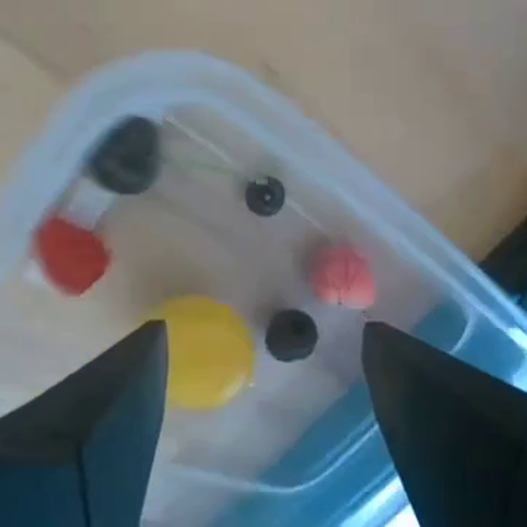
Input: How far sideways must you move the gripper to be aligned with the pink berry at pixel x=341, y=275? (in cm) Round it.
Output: 4 cm right.
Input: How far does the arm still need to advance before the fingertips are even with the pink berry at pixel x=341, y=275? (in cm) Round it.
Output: About 9 cm.
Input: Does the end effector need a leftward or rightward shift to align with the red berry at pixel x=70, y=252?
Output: Left.
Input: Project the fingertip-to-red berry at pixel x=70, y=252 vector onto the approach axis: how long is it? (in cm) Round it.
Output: About 6 cm.
